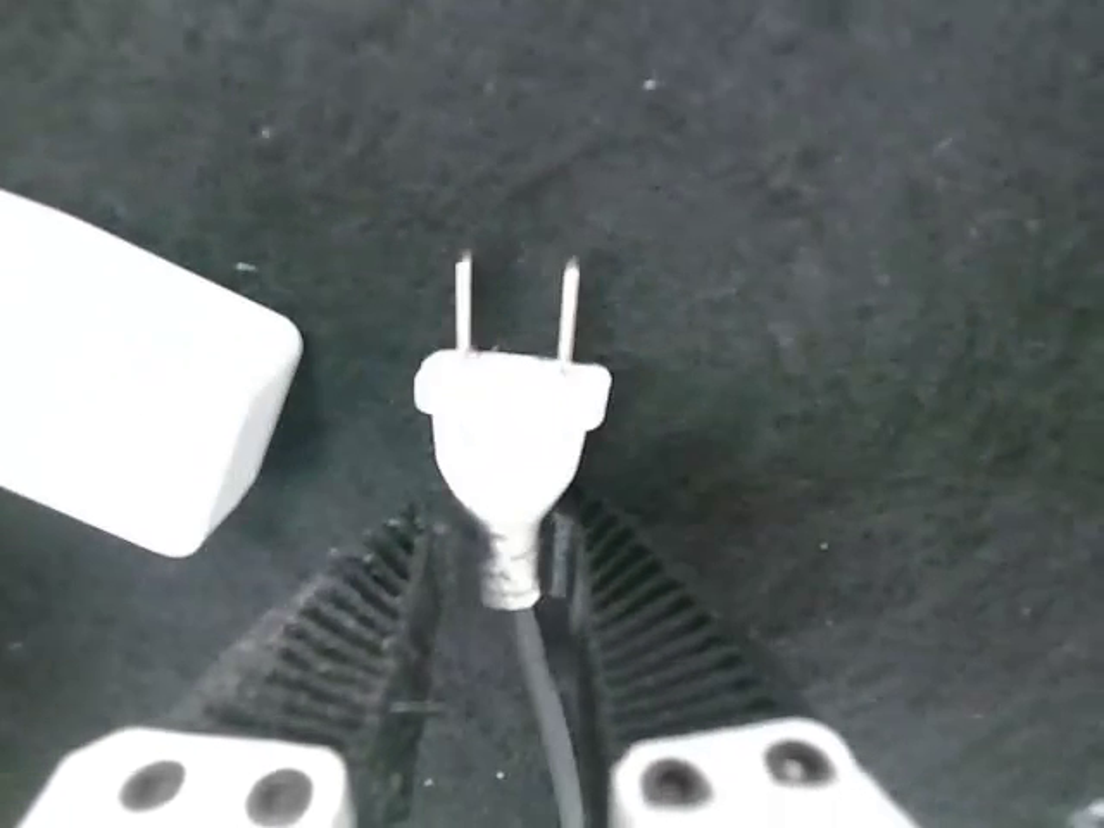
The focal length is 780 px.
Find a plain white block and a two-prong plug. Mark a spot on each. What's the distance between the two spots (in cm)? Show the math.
Plain white block: at (121, 416), depth ≈ 9.0 cm
Two-prong plug: at (509, 406), depth ≈ 9.9 cm
Gap across the image ≈ 4.4 cm
Depth gap = 9.9 - 9.0 = 0.9 cm
Total distance = √(gap across the image² + depth gap²) = √(4.4² + 0.9²) = 4.5 cm
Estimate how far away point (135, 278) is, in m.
0.091
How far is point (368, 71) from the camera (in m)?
0.089
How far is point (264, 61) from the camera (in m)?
0.089
